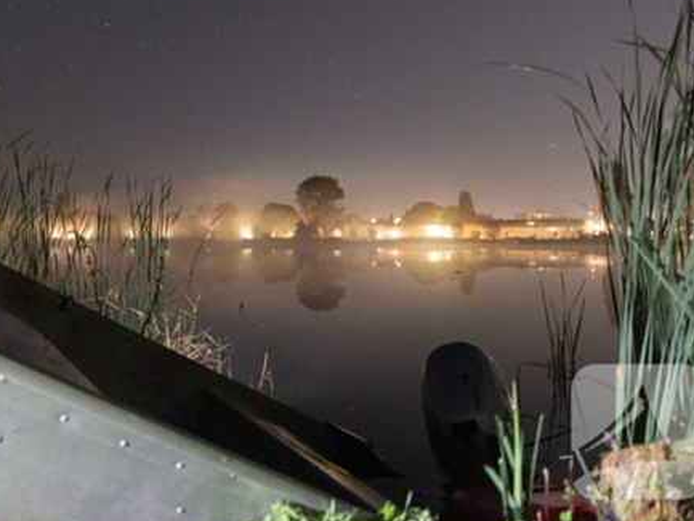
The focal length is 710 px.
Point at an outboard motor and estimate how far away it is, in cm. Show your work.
Location: (464, 411)
Edges: (460, 343), (467, 484)
Span in pixels = sqrt((467 - 460)^2 + (484 - 343)^2) = 141 px
Actual span: about 50.0 cm
Depth = focal length * actual span / span in pixels = 710 * 50.0 / 141 = 251.8 cm
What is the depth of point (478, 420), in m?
2.485
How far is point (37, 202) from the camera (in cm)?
282.0
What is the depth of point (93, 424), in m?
1.225
